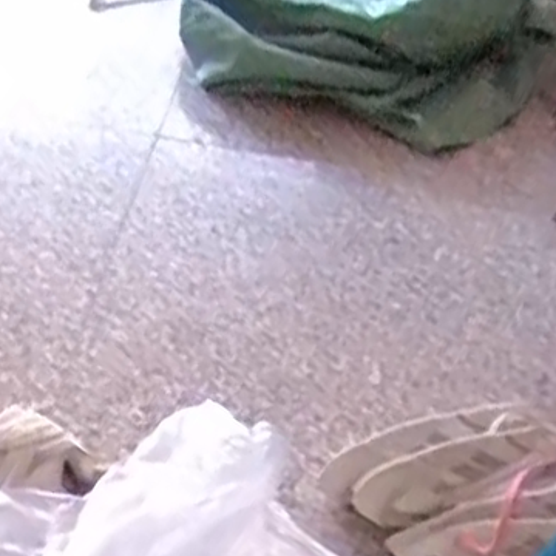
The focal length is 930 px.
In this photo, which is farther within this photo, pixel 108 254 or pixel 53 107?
pixel 53 107

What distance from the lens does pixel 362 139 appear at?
1474 millimetres

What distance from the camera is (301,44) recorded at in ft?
4.760

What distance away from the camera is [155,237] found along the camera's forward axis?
1.242 metres

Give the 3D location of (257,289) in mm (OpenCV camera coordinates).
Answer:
(-27, 15, 1191)

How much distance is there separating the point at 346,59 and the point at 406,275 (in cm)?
42.8

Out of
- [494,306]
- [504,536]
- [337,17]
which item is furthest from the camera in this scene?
[337,17]

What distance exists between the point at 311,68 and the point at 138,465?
0.909 meters

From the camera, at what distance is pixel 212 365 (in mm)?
1098

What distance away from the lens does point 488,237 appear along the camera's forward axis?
130.6 cm

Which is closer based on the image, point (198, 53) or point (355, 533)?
point (355, 533)

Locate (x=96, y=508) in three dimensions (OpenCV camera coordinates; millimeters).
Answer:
(-132, 169, 675)

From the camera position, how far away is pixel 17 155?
1.330 m

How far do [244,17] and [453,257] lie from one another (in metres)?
0.496

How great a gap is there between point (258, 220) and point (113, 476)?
0.642m

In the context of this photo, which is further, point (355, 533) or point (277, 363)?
point (277, 363)

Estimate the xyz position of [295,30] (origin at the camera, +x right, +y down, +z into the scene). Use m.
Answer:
(0.028, -0.386, 1.450)

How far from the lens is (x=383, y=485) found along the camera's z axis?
2.970ft

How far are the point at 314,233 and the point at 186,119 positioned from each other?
12.94 inches

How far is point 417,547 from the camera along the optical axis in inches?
33.99

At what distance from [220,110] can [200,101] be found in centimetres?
4.6

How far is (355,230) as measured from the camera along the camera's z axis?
1.292 meters

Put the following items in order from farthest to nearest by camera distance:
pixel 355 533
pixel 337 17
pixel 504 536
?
pixel 337 17 → pixel 355 533 → pixel 504 536
